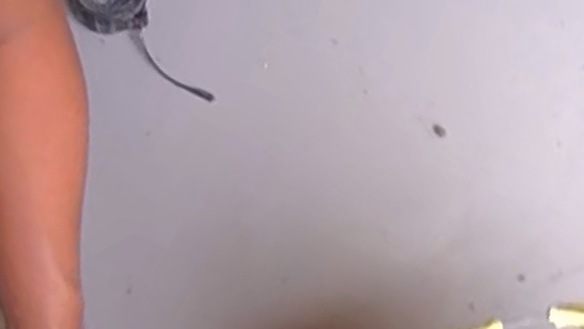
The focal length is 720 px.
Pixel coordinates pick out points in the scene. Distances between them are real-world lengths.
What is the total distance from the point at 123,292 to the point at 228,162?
5.67 inches

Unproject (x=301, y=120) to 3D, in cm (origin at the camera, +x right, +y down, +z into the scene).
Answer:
(0.8, -4.0, 64.9)

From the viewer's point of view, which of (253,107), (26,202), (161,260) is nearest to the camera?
(26,202)

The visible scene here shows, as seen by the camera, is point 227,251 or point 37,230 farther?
point 227,251

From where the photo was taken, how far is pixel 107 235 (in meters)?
0.59

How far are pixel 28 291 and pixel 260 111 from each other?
30.1cm

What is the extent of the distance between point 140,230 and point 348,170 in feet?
0.62

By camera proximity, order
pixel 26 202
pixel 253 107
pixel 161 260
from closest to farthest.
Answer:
pixel 26 202 → pixel 161 260 → pixel 253 107

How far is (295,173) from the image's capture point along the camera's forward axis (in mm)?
633

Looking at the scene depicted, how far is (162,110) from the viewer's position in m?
0.64

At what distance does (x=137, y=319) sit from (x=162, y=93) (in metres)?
0.21

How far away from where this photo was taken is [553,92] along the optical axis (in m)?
0.69

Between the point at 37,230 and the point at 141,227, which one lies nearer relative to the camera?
the point at 37,230

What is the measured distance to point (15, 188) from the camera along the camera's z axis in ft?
1.24

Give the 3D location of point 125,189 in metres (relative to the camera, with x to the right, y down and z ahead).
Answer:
(-0.143, 0.021, 0.608)

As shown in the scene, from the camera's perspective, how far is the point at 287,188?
0.63 meters

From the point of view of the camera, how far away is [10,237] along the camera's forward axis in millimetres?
388

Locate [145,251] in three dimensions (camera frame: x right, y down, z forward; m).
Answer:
(-0.122, 0.072, 0.588)

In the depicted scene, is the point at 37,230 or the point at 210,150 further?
the point at 210,150

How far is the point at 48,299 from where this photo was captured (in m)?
0.40

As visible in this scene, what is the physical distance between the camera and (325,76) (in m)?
0.67

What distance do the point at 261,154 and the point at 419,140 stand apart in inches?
5.54

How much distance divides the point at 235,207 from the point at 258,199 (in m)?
0.02
